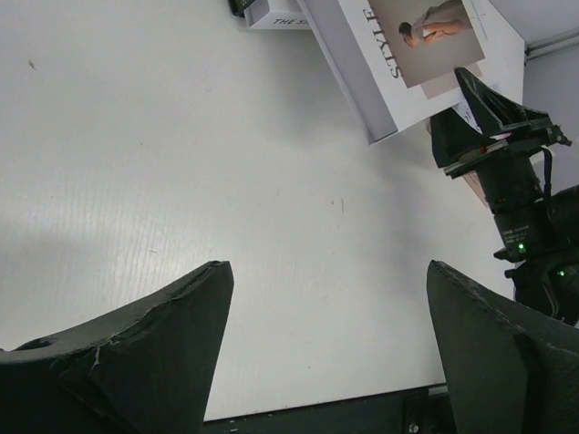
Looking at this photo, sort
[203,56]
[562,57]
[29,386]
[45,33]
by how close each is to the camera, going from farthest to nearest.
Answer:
1. [562,57]
2. [203,56]
3. [45,33]
4. [29,386]

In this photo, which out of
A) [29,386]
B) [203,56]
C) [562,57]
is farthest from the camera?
[562,57]

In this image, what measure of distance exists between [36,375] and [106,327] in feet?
0.103

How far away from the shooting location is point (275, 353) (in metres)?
0.414

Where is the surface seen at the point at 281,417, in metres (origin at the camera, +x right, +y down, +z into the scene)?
(-0.010, 0.214, 0.414)

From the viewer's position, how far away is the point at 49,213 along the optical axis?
12.00 inches

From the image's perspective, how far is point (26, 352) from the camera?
2.79 inches

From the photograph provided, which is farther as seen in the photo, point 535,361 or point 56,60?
point 56,60

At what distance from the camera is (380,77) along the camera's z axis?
33.1 centimetres

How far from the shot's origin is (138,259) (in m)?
0.339

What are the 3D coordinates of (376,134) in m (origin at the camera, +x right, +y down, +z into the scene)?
(0.076, -0.073, 0.346)

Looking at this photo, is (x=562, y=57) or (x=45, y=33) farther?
(x=562, y=57)

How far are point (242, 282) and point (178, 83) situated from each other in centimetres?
19.6

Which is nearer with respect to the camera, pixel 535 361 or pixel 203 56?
pixel 535 361

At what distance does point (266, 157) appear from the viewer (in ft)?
1.373

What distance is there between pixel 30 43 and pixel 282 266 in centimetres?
28.2

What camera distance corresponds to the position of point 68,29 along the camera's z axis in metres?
0.319

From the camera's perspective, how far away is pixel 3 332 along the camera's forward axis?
285mm

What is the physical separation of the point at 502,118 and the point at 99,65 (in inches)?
14.96

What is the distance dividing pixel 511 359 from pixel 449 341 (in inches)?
1.69

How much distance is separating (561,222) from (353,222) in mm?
230

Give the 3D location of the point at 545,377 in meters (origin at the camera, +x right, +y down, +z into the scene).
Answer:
(0.043, 0.027, 0.061)

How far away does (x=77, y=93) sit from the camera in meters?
0.320
